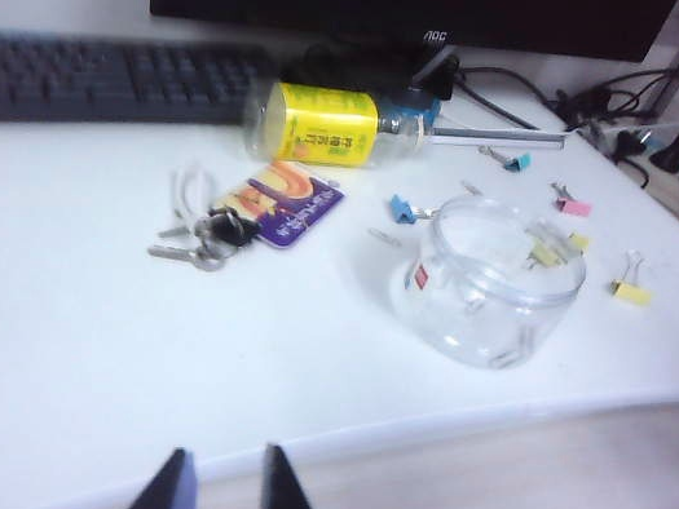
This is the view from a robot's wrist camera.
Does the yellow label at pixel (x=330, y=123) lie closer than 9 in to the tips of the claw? no
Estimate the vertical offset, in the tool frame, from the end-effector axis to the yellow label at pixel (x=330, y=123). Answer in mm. down by 80 mm
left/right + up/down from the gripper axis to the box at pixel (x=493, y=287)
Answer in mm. right by 127 mm and down by 119 mm
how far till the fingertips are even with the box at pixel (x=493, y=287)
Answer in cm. roughly 22.3 cm
